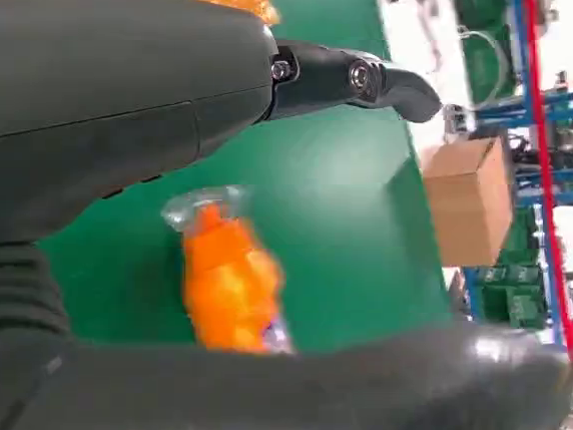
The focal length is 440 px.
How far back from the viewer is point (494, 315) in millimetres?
3118

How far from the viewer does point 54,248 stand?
0.959 ft

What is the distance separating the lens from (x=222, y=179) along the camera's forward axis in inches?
16.62

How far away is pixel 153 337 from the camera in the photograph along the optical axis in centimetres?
34.6

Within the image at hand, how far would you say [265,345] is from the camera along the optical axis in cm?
36.5

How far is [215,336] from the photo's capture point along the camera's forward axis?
34.8 centimetres

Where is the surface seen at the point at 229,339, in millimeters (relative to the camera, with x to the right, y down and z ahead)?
(-44, 98, 346)

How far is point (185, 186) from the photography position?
0.39 meters

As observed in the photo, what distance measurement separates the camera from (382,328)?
678 millimetres

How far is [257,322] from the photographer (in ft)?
1.17
